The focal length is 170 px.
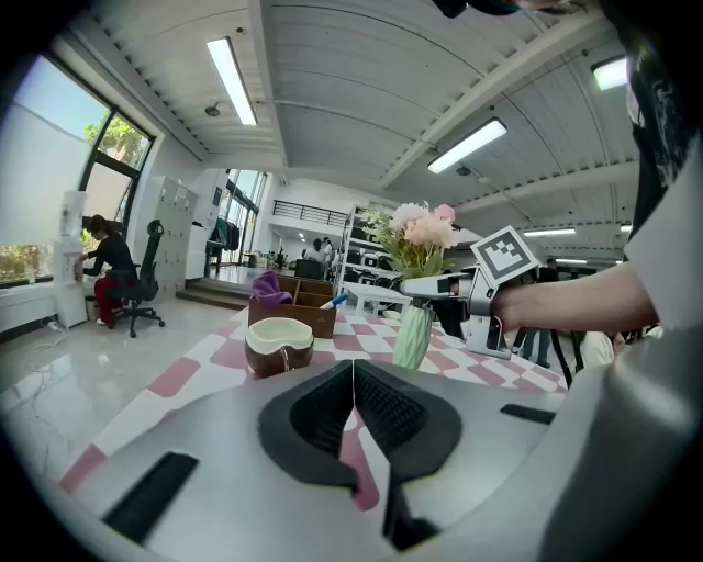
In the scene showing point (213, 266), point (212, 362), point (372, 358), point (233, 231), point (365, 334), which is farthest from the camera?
point (233, 231)

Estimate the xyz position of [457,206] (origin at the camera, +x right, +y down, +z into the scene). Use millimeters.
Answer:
(2484, -1722, 3308)

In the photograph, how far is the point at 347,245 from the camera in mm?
2679

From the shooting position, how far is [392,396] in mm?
68

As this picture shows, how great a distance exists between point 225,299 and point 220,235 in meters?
1.84

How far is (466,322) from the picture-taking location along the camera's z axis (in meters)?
0.20

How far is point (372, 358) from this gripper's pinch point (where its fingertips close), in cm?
23.1

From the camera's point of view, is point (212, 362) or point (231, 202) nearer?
point (212, 362)

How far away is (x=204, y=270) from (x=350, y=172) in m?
3.76

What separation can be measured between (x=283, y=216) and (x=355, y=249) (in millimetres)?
2785

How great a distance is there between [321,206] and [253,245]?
7.703 feet

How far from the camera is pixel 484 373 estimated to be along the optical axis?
0.27 m

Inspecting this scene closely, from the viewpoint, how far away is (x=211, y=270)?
10.523ft

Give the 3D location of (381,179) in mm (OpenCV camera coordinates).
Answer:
(621, -2057, 3043)

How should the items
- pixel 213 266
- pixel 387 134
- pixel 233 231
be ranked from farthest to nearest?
pixel 233 231
pixel 213 266
pixel 387 134

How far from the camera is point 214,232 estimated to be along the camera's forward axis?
3.23 m

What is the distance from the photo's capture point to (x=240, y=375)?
7.25 inches

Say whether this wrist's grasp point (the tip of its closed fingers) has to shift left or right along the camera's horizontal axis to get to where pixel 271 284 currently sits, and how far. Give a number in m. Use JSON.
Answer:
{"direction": "left", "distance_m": 0.182}

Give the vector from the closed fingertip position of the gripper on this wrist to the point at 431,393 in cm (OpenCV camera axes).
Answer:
(2.7, -0.4, -4.9)

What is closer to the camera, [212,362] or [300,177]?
[212,362]

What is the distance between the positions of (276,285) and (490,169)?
127.71 inches

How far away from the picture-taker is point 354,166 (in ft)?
9.04

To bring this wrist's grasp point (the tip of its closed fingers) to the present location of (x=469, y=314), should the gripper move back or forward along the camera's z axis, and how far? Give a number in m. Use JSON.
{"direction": "forward", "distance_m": 0.080}

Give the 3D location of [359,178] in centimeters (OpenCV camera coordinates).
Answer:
(17.2, -205.7, 302.9)

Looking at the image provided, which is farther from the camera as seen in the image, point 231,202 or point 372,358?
point 231,202

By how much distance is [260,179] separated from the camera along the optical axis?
14.208 ft

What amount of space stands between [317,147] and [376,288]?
2469mm
